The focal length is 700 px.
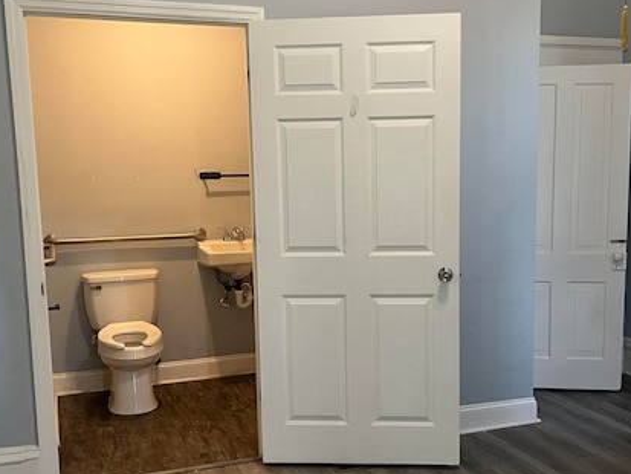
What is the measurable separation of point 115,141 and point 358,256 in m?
2.13

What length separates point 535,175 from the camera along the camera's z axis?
144 inches

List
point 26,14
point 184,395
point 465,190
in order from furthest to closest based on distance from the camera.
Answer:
point 184,395 → point 465,190 → point 26,14

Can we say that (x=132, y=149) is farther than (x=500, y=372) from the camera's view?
Yes

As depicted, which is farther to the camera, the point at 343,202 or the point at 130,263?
the point at 130,263

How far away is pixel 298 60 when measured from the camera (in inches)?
121

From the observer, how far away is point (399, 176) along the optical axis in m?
3.12

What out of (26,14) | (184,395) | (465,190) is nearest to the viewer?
(26,14)

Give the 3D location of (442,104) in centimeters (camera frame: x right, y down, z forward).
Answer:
(56, -58, 307)

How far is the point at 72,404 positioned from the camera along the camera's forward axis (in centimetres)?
433

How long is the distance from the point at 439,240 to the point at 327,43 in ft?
3.26

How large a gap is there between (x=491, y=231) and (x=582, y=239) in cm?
100

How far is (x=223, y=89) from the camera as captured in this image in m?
4.76

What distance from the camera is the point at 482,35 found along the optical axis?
137 inches

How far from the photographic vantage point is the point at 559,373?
14.3 ft

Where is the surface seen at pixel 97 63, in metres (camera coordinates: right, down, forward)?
(-1.35, -1.07, 4.45)

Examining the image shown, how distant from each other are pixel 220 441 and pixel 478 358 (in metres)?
1.43

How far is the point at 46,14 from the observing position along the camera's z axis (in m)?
2.93

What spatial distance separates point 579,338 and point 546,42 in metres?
1.90

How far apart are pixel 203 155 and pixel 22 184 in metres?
1.93

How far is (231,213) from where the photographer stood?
4.84 meters

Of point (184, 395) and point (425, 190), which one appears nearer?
point (425, 190)

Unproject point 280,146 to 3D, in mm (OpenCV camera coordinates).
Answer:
(-154, -401, 3126)
